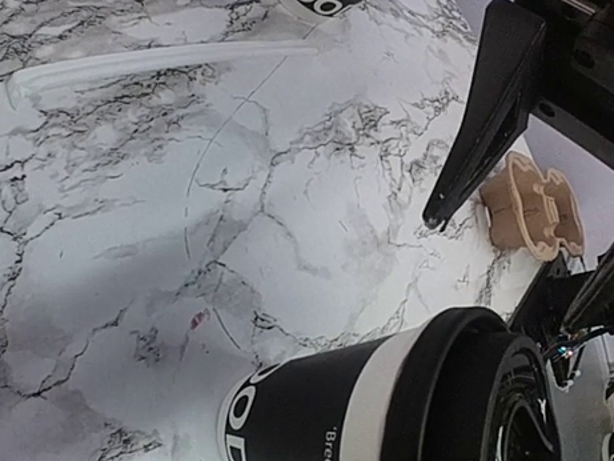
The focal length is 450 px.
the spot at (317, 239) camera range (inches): 10
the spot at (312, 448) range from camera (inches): 5
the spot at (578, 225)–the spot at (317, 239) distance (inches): 15
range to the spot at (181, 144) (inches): 8
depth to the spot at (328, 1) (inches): 11
